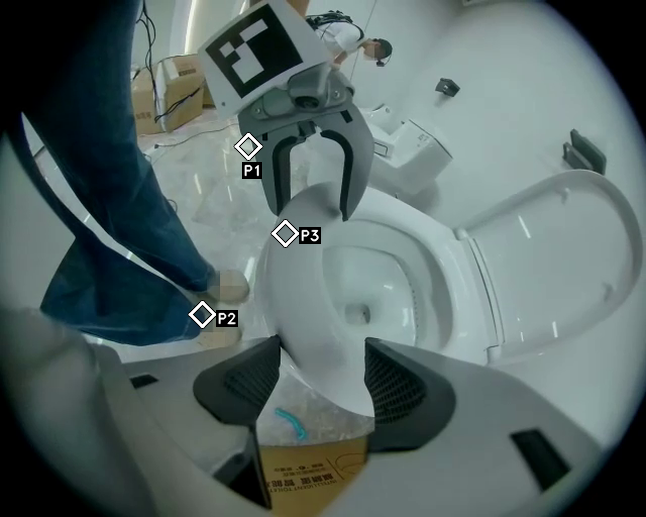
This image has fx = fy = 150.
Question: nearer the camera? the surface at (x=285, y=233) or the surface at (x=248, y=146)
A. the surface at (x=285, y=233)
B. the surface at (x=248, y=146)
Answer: A

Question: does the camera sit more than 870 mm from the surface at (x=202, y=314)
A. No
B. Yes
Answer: A

